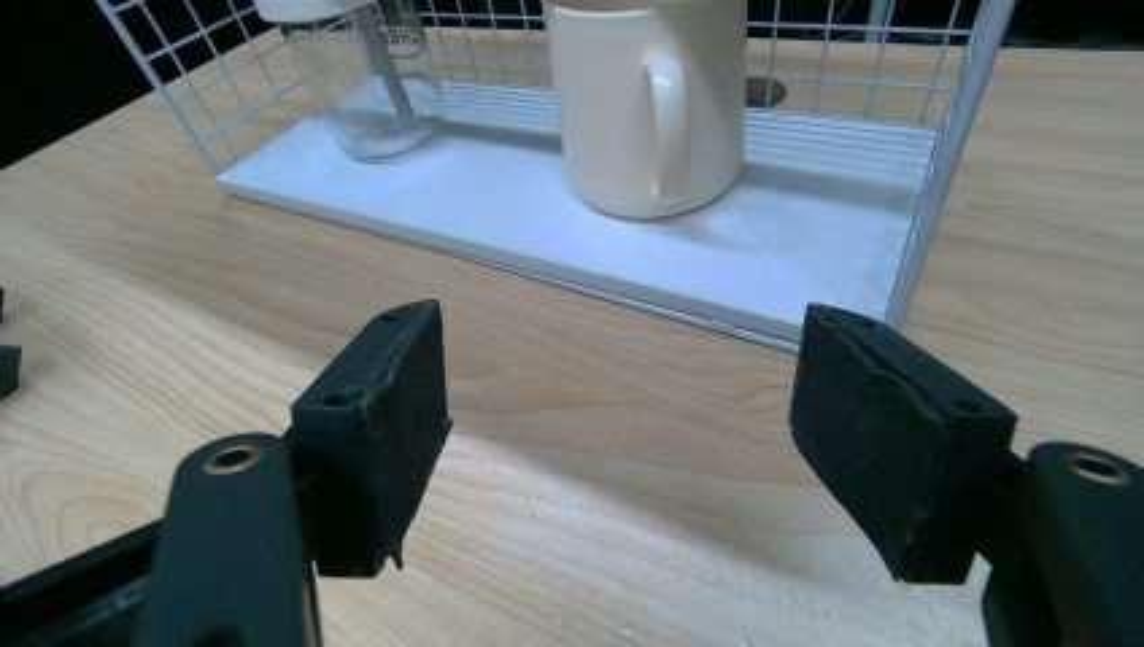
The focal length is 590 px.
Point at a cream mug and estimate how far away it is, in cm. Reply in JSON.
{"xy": [646, 55], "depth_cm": 21.1}
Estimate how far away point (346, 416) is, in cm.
6.8
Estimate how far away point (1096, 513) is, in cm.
5.7
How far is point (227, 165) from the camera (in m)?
0.420
